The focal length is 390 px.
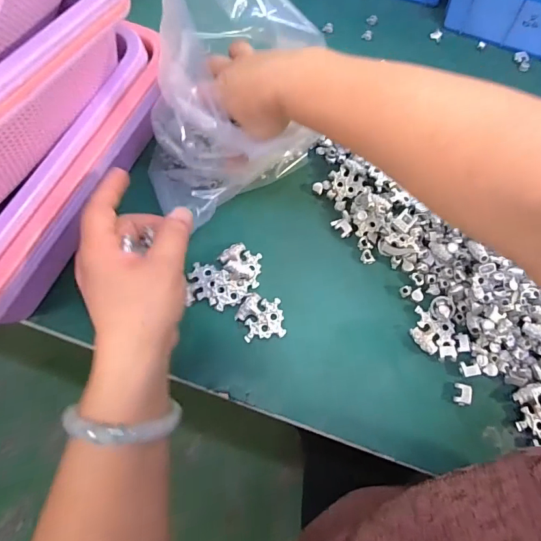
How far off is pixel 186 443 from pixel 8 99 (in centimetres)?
94.7

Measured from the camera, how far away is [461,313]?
338mm

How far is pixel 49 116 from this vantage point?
1.009 ft

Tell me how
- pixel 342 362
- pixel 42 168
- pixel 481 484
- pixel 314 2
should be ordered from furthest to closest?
pixel 314 2 → pixel 342 362 → pixel 42 168 → pixel 481 484

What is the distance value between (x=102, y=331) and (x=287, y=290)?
0.15 metres

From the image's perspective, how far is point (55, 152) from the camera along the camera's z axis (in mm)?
314

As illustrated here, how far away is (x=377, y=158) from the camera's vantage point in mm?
230

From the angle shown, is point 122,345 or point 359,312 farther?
point 359,312

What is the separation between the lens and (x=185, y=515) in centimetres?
103.6

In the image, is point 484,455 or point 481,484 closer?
point 481,484

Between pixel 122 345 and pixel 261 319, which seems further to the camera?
pixel 261 319

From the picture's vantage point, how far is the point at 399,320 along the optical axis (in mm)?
350

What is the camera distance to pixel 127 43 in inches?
13.25

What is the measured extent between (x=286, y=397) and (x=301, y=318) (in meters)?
0.06

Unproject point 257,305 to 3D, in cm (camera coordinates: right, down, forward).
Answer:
(-0.8, 2.7, 36.3)

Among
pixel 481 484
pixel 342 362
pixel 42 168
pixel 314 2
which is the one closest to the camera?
pixel 481 484

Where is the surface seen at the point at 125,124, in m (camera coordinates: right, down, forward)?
(-0.119, -0.124, 0.333)

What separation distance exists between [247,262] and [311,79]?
0.610 feet

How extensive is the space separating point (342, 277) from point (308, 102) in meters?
0.17

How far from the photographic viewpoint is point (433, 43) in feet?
1.45

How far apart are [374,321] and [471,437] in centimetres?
11.6

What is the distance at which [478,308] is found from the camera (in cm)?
32.6

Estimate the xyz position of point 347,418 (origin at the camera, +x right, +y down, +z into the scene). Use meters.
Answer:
(0.065, 0.117, 0.336)
